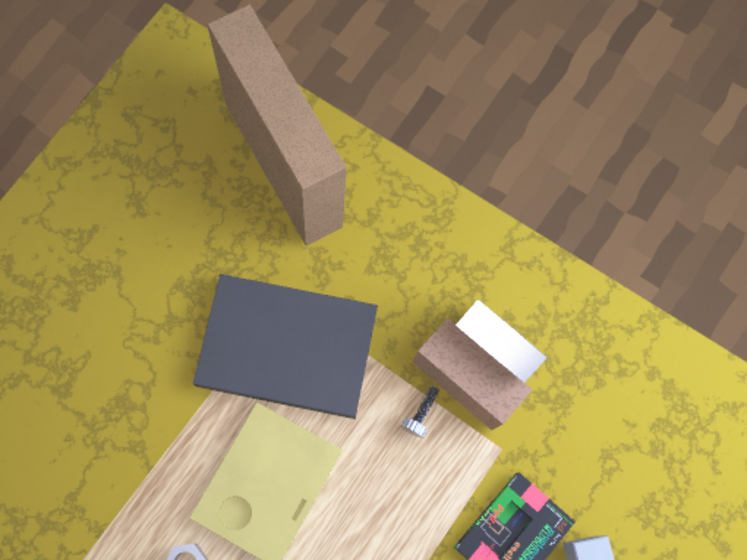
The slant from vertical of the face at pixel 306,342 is 90 degrees.
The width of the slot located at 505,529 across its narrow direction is 0.030 metres.
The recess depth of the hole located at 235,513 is 0.007 metres.
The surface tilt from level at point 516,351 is 18 degrees.
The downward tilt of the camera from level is 72 degrees.
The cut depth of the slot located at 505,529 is 0.010 metres.
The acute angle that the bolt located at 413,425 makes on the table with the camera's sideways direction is 61 degrees.
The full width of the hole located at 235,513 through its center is 0.035 metres.
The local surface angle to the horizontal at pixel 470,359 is 0 degrees.
